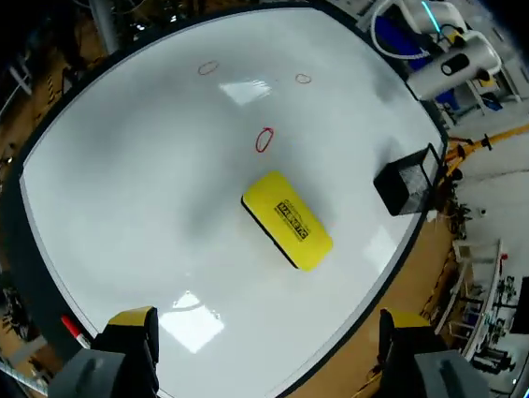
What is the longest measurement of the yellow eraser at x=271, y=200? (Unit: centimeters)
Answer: 11.0 centimeters
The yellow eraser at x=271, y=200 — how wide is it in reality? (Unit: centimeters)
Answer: 5.1 centimeters
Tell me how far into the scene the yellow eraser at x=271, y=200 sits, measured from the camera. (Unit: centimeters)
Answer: 20.1 centimeters
